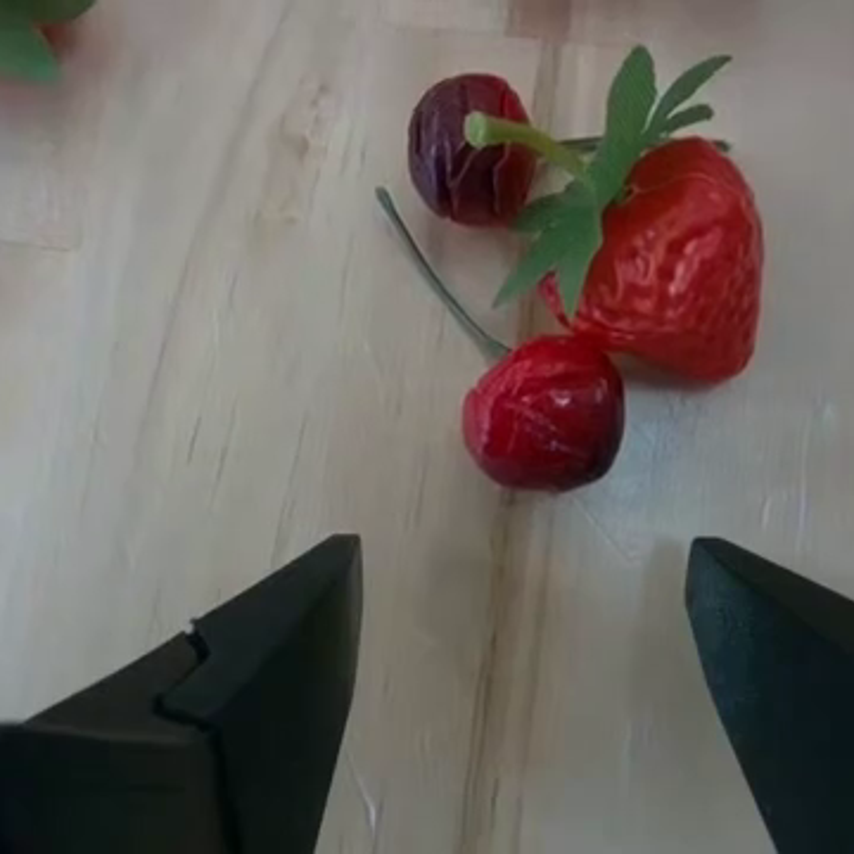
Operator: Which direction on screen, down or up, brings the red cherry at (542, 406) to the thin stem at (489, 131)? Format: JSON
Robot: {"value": "up"}
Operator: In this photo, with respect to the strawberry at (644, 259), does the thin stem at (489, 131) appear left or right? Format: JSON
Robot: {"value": "left"}
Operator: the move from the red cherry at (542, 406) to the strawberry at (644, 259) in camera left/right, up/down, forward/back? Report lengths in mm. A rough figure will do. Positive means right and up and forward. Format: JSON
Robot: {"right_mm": 12, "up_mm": 19, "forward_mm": -7}
